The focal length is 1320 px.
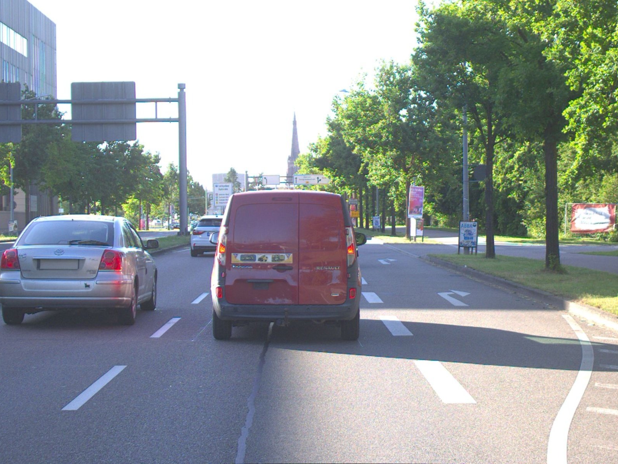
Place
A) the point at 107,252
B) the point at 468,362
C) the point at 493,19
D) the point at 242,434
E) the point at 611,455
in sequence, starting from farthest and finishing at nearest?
the point at 493,19 → the point at 107,252 → the point at 468,362 → the point at 242,434 → the point at 611,455

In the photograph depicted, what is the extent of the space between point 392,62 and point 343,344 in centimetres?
5593

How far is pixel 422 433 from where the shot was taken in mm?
9160

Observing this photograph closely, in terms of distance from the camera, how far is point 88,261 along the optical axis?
1619 cm

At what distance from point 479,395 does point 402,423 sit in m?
1.66

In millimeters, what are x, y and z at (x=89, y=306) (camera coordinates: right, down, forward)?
(-2693, 905, 16271)

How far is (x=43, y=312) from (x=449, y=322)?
553 cm

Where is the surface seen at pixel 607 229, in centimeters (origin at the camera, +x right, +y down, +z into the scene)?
(1523, -12, 6729)

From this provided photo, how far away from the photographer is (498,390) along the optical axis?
11.4 metres

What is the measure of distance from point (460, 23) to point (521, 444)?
22.7m

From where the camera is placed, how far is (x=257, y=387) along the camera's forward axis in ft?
37.9

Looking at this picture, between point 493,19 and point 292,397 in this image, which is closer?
point 292,397

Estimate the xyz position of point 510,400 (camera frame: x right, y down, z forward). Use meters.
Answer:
(1.63, 1.35, 10.70)

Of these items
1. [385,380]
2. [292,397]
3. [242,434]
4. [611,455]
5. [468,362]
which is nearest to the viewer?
[611,455]

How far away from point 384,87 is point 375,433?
60.5 m

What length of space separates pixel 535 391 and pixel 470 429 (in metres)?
2.12

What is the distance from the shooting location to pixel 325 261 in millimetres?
14694

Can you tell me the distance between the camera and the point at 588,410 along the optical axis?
10196 mm

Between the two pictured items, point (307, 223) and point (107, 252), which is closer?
point (307, 223)

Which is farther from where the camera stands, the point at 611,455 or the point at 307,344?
the point at 307,344

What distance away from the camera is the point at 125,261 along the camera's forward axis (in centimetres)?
1638

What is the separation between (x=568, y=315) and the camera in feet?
64.5

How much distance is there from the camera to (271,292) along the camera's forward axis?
14.7 m
